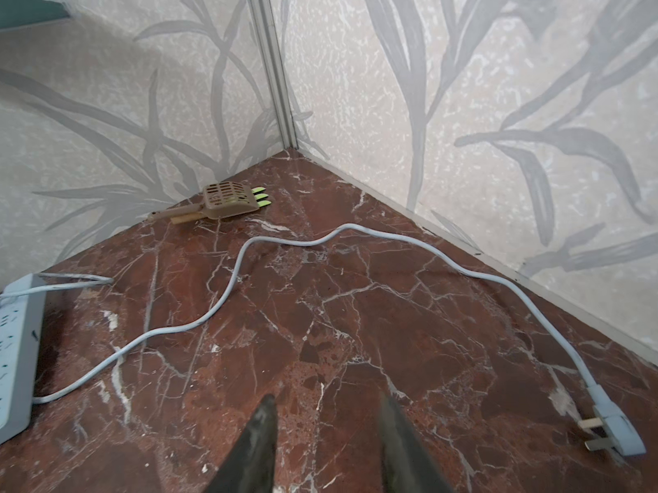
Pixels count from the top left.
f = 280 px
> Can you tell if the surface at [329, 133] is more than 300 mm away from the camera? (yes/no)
yes
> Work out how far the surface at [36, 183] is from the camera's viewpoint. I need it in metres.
approximately 0.490 m
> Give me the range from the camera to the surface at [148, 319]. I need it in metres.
approximately 0.410 m
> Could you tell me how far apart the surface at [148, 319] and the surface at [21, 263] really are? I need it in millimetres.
approximately 354 mm
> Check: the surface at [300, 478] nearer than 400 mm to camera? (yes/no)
yes
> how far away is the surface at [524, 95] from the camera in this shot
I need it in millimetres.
approximately 307 mm
